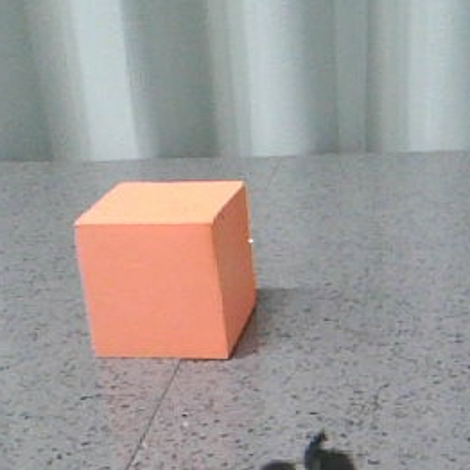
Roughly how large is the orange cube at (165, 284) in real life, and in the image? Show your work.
True span ≈ 8.0 cm
Edges: (165, 183), (165, 356)
Apparent span = 356 - 183 = 173 px
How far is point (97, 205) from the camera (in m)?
0.388
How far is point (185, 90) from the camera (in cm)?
71.7
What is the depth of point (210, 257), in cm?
36.2
